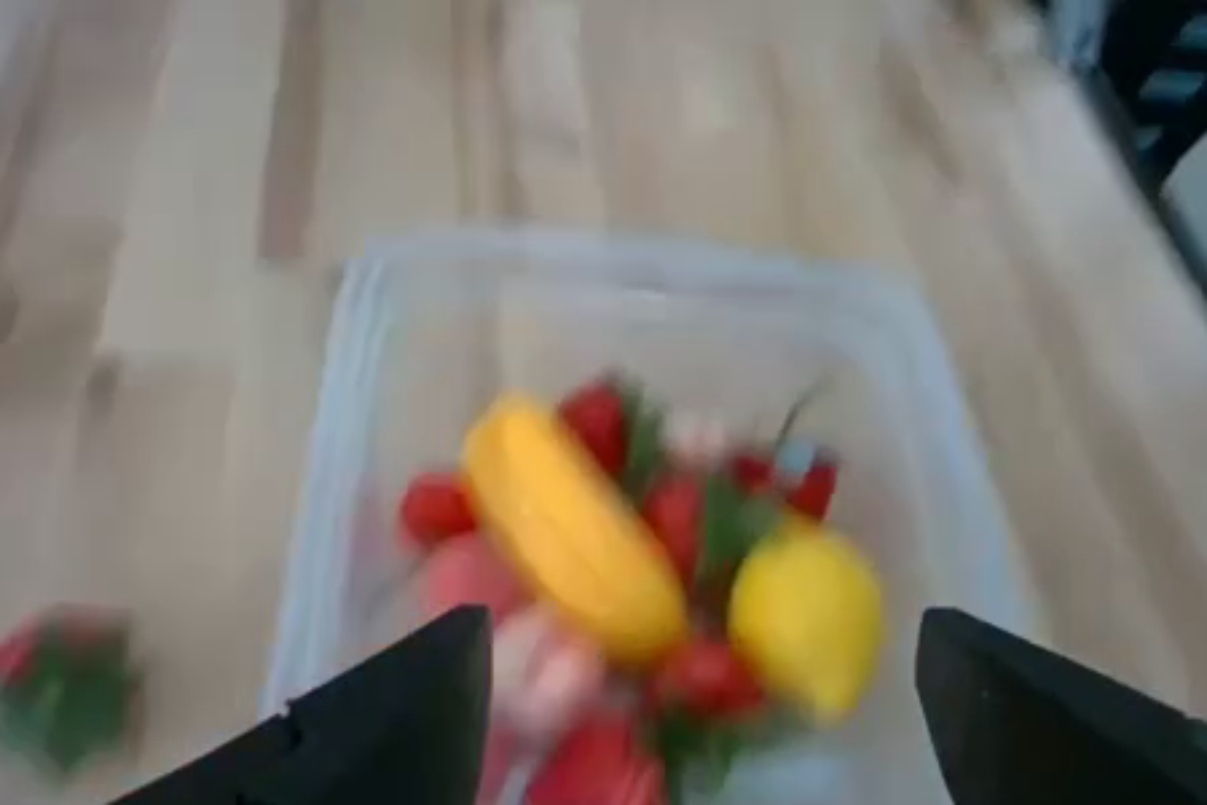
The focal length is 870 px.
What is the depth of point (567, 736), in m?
0.218
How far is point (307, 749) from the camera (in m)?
0.068
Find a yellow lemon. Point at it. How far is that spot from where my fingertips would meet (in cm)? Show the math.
Where the fingertips would meet: pixel (710, 644), depth ≈ 11.0 cm
Yellow lemon: pixel (808, 615), depth ≈ 23.3 cm
Ahead = object depth - fingertip depth = 23.3 - 11.0 = 12.3 cm
Right of the fingertips ≈ 3.8 cm
Down from the fingertips ≈ 1.4 cm
Total distance = sqrt(ahead^2 + right^2 + down^2) = sqrt(12.3^2 + 3.8^2 + 1.4^2) = 12.9 cm
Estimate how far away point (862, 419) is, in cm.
32.3
